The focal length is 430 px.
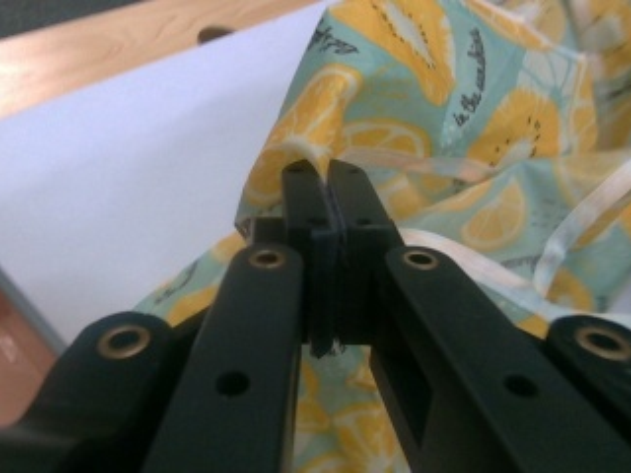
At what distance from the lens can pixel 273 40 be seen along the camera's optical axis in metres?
0.40

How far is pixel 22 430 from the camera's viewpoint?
0.147 ft

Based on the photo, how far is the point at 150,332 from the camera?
0.06m

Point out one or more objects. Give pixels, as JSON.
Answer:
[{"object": "cloth", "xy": [501, 119]}]

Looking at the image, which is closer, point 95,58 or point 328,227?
point 328,227

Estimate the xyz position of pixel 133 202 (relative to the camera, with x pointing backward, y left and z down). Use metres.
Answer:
(-0.275, 0.120, -0.023)

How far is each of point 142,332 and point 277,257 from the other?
2.9cm

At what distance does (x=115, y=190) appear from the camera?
275 mm

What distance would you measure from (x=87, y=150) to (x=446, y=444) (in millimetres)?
297

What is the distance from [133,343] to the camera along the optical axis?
0.06m

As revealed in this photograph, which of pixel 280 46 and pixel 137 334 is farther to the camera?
pixel 280 46

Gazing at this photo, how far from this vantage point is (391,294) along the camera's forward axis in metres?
0.08

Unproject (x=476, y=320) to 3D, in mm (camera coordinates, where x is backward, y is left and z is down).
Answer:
(-67, -25, 13)

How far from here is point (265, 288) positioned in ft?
0.24

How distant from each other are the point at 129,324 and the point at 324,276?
0.04 meters

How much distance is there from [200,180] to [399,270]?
24.4 cm

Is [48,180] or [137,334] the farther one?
[48,180]

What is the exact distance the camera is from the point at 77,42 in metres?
0.36
